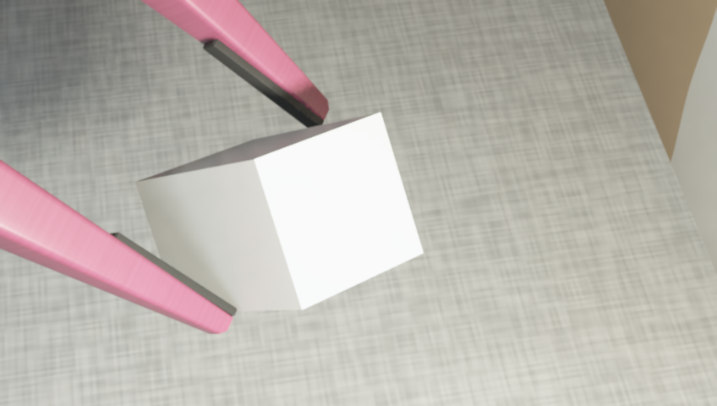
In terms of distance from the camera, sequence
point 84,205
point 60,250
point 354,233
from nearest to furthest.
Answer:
1. point 60,250
2. point 354,233
3. point 84,205

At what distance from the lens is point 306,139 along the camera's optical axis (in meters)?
0.316

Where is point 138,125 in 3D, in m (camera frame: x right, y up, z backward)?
(-0.108, 0.038, -0.660)

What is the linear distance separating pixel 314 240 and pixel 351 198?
0.015m

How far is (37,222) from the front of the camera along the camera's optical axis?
0.970 feet

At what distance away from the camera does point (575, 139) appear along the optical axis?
657mm

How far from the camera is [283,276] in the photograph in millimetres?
313

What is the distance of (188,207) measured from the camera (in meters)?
0.336

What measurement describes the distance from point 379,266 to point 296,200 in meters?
0.028

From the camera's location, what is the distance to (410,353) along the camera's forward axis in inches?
22.83

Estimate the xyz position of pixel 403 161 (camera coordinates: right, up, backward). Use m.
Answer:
(0.022, 0.020, -0.647)

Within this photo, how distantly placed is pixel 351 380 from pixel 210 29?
27.0cm

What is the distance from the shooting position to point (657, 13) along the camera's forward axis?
2.100 feet

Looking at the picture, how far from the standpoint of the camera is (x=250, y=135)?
25.84 inches

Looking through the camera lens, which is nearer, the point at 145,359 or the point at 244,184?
the point at 244,184

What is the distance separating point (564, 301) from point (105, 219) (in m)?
0.214

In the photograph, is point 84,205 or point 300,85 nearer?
point 300,85
